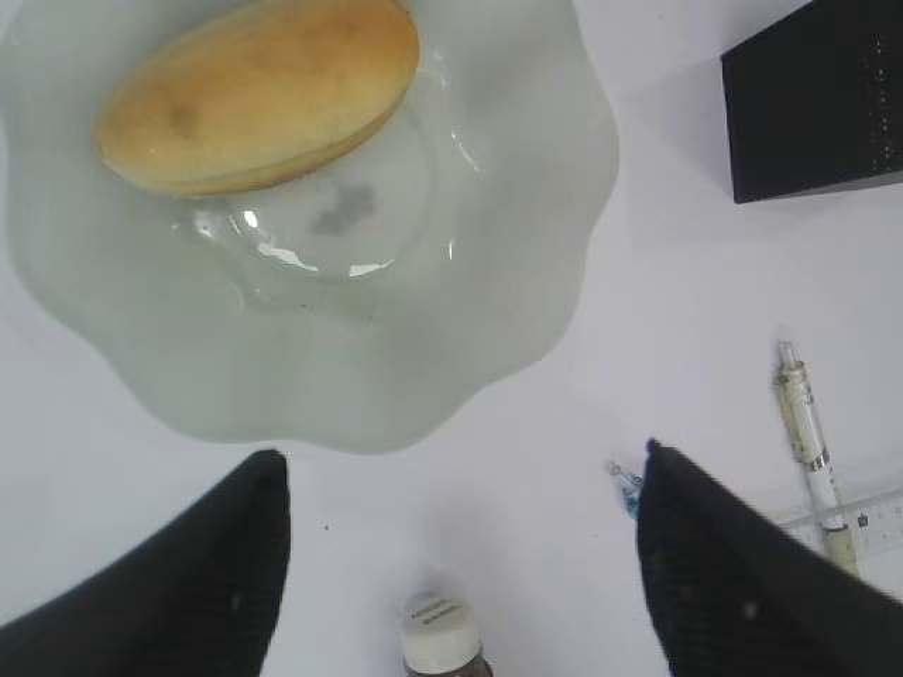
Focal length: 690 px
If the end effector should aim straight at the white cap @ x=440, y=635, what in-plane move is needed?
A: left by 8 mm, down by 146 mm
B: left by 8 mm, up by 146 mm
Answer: A
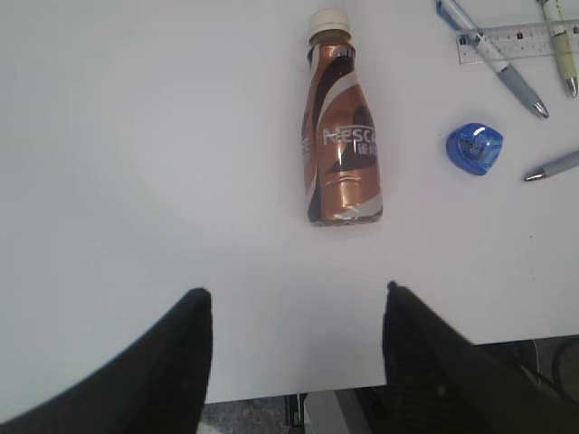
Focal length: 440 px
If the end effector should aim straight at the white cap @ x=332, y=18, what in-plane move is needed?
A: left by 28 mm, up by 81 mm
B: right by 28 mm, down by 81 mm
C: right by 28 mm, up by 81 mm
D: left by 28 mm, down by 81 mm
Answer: C
